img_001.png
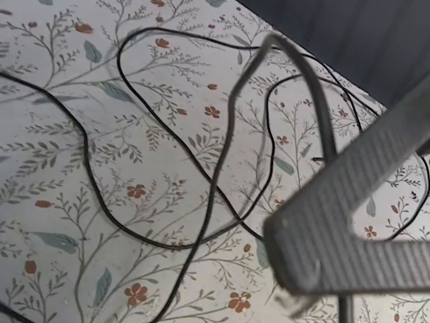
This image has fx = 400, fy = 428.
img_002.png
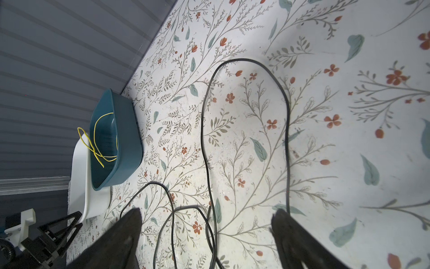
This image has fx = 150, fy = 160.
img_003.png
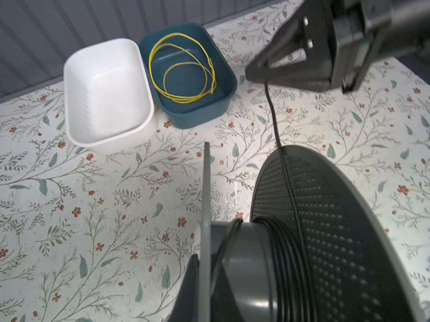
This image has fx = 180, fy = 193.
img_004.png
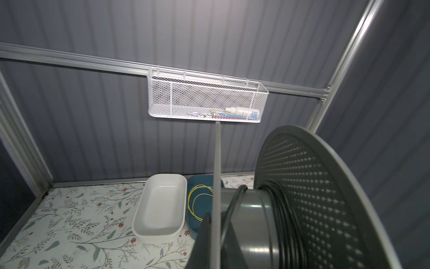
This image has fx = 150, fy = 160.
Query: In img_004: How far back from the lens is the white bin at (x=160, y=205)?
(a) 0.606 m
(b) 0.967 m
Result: a
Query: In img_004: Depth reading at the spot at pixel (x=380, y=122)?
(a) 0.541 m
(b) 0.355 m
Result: a
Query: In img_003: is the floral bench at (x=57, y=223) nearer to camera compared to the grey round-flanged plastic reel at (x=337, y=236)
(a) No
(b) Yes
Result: a
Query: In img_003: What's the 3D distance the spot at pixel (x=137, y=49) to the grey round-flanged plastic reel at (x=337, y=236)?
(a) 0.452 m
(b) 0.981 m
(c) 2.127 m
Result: a
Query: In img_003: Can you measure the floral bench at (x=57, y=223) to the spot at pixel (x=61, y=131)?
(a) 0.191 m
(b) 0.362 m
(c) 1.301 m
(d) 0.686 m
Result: a
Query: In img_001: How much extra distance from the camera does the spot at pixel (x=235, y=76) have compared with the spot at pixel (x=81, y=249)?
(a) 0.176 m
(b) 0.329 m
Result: a
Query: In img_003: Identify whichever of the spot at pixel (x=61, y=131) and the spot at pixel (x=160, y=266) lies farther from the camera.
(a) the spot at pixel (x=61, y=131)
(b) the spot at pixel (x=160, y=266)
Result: a
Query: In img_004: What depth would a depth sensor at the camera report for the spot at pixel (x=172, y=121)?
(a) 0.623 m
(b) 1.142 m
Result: a
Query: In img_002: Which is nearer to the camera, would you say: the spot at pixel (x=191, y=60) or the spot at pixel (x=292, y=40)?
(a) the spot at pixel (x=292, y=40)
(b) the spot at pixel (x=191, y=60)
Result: a
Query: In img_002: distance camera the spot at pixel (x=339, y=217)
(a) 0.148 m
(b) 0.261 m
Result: a
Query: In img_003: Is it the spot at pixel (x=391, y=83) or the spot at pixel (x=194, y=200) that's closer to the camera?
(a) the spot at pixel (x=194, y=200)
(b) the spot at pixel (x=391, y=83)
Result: a
